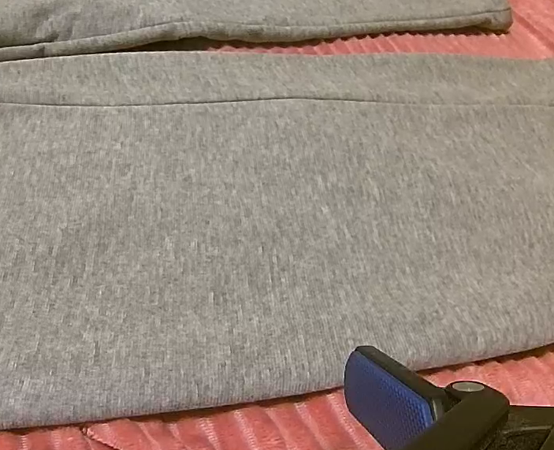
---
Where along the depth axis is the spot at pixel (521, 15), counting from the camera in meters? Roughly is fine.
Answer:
0.53
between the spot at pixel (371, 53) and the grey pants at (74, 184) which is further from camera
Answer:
spot at pixel (371, 53)
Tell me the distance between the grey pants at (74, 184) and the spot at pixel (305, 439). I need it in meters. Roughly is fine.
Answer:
0.17
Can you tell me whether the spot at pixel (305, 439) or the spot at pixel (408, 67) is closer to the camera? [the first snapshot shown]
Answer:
spot at pixel (305, 439)
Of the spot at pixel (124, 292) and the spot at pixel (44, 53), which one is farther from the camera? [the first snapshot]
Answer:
spot at pixel (44, 53)
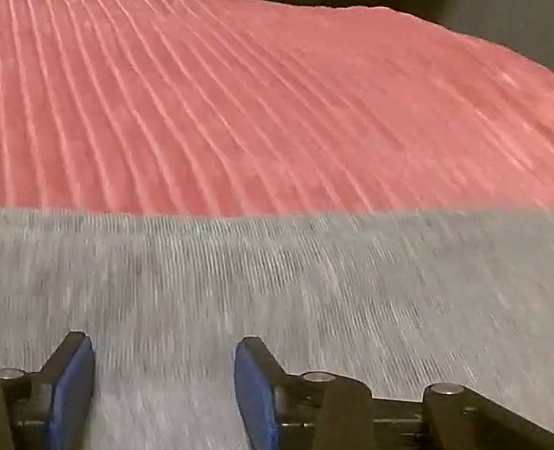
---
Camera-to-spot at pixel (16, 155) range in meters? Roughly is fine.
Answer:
0.22
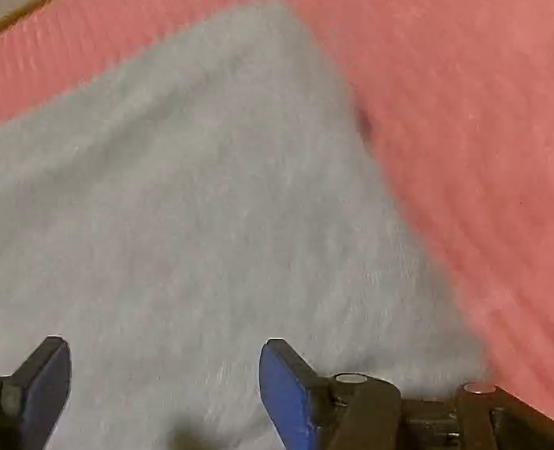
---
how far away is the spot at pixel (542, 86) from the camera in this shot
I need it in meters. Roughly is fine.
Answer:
0.28
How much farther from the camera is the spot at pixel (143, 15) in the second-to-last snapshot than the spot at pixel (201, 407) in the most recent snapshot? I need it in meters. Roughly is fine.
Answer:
0.16
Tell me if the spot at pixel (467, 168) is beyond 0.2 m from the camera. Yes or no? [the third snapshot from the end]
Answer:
yes
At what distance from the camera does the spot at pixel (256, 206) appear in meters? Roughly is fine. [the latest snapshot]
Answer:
0.27
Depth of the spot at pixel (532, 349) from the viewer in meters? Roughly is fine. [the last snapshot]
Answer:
0.21
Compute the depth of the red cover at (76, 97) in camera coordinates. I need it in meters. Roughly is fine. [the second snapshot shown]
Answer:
0.27
